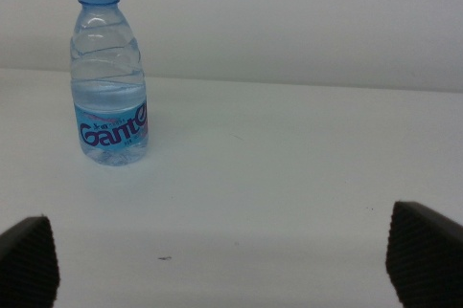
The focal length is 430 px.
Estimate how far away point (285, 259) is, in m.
0.325
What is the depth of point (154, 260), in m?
0.318
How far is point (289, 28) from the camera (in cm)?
60.9
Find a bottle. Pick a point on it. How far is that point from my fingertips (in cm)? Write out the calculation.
Where the fingertips would meet: pixel (226, 254), depth ~ 11.9 cm
Bottle: pixel (107, 79), depth ~ 36.6 cm
Ahead = object depth - fingertip depth = 36.6 - 11.9 = 24.7 cm
Right of the fingertips ~ -8.5 cm
Down from the fingertips ~ -8.1 cm
Distance = sqrt(ahead**2 + right**2 + down**2) = sqrt(24.7**2 + (-8.5)**2 + (-8.1)**2) = 27.3 cm
